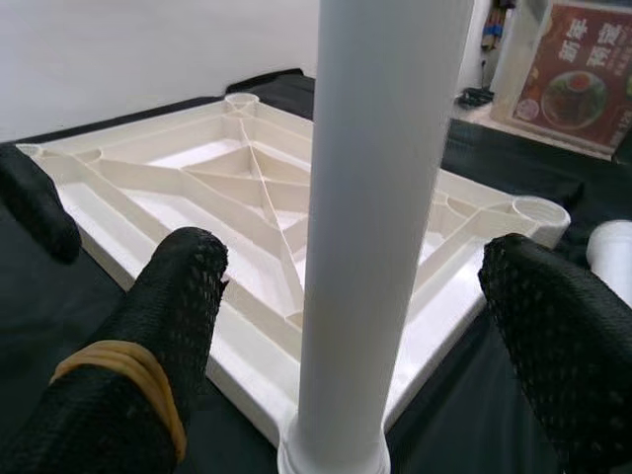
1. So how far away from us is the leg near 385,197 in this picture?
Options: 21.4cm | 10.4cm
10.4cm
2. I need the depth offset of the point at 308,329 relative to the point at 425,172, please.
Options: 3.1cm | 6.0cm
3.1cm
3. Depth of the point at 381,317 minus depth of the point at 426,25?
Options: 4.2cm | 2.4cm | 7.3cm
4.2cm
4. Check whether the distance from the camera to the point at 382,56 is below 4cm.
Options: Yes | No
No
